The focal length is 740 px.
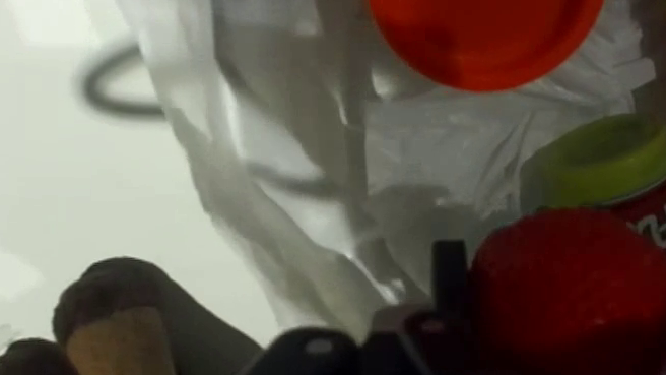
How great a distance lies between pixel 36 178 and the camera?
24.5 cm

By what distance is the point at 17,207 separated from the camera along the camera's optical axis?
25.1 cm

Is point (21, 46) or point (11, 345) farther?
point (11, 345)

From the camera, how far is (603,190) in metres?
0.18

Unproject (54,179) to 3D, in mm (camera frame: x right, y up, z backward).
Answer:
(-85, 3, -245)

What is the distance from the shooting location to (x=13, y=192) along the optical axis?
24.8 cm

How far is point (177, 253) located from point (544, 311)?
0.498 ft

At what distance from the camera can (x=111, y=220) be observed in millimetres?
251

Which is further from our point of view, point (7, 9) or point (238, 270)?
point (238, 270)

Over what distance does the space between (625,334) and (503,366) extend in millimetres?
24

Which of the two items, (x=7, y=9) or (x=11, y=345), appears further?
(x=11, y=345)

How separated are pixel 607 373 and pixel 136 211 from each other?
0.17 m

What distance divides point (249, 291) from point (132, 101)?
7.6cm

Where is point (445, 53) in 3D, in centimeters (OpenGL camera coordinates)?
(2.4, 2.9, -15.9)

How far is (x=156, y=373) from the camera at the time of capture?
227 mm

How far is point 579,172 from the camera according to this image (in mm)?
181

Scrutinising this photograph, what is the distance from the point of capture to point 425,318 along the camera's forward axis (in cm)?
12.5
